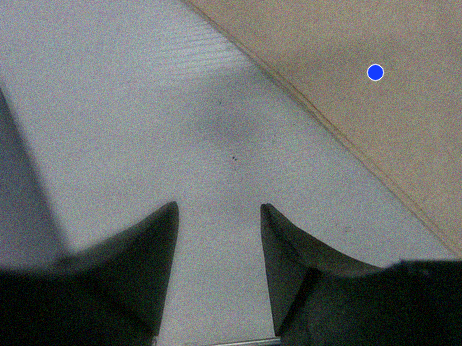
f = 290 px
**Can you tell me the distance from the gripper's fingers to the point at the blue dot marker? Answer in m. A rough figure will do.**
~0.18m

